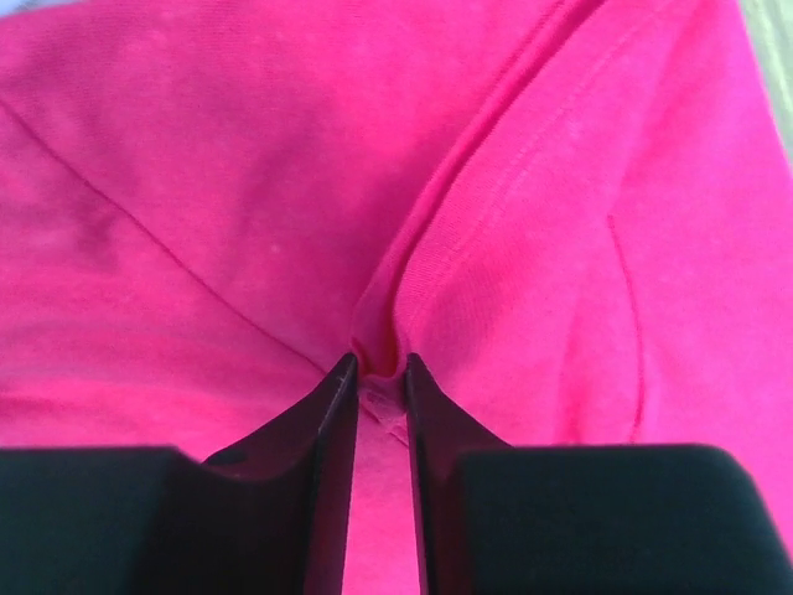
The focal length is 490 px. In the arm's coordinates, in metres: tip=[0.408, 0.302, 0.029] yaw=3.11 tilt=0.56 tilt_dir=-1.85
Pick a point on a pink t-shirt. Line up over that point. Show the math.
Pink t-shirt: pixel (533, 195)
Spot straight below the gripper: (380, 364)
Gap right in the image ≈ 0.043 m
Gap up in the image ≈ 0.050 m
Image right, in the arm's axes = (cos(yaw), sin(yaw)) = (cos(3.11), sin(3.11)) = (-1.000, 0.032)
Image up, in the arm's axes = (-sin(yaw), cos(yaw)) = (-0.032, -1.000)
Move = gap right · image right + gap up · image up = 0.043 · (-1.000, 0.032) + 0.050 · (-0.032, -1.000) = (-0.045, -0.049) m
New position = tip + move = (0.408, 0.302) + (-0.045, -0.049) = (0.363, 0.253) m
Distance to move = √((-0.045)² + (-0.049)²) = 0.067 m
Already lined up (within 0.02 m)? 0.067 ≥ 0.02, so no
